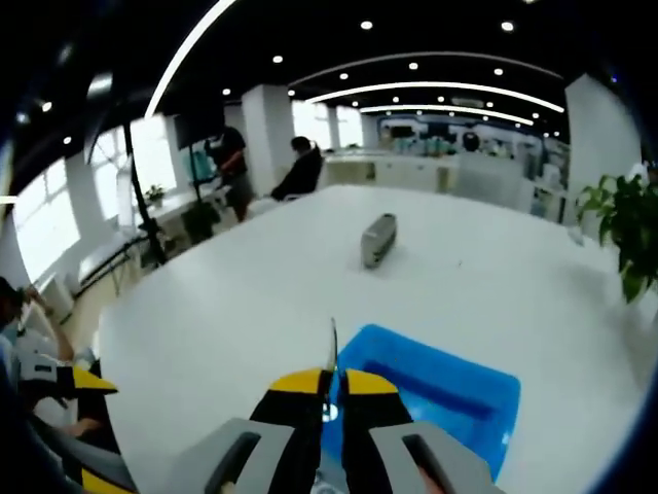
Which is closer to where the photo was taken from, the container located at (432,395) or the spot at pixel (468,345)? The closer one is the container located at (432,395).
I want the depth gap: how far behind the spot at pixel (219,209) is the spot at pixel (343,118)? Depth difference is 292.6 cm.
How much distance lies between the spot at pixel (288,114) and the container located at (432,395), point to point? Just about 391.6 cm.
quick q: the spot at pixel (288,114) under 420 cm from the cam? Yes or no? yes
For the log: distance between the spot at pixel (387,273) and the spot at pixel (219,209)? I'd say 202.5 cm.
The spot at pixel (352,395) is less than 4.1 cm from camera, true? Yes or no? no
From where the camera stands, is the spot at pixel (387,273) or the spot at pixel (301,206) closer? The spot at pixel (387,273) is the nearer one.
